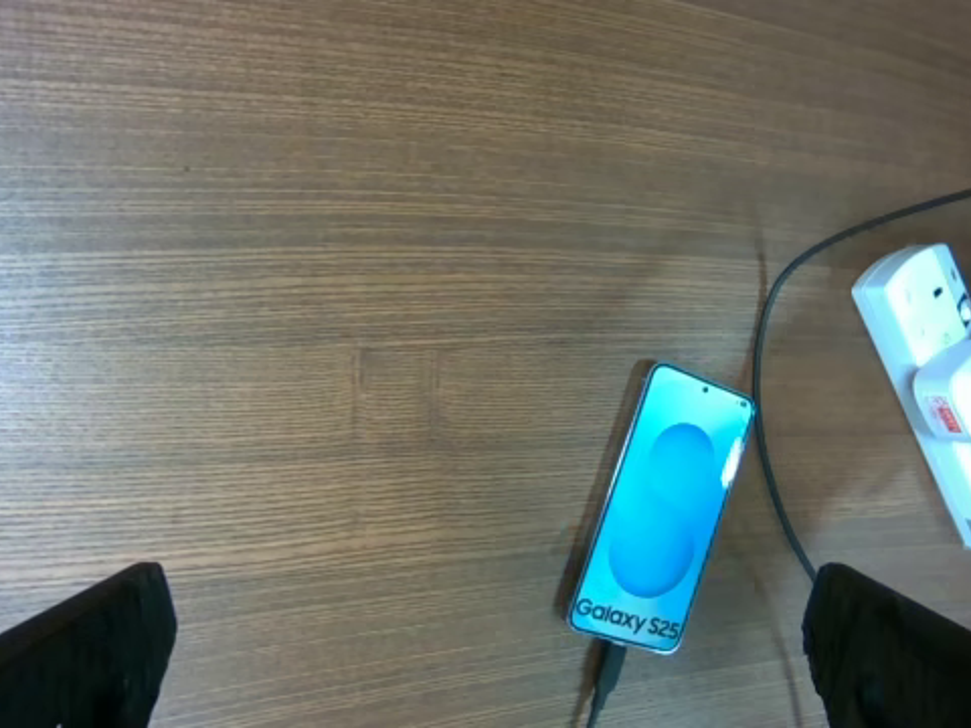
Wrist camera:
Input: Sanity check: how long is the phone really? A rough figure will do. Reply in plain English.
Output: The maximum extent of the phone is roughly 15 cm.
